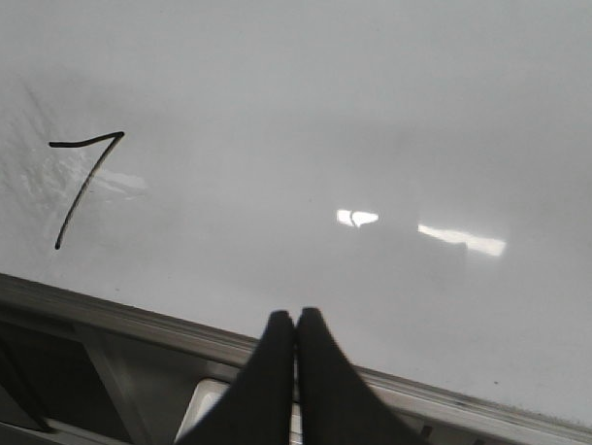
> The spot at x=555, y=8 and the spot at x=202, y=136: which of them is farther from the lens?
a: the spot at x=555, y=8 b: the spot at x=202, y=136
b
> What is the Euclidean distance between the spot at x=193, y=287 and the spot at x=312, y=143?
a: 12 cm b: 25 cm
a
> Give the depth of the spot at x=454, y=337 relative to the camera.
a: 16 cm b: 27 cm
b
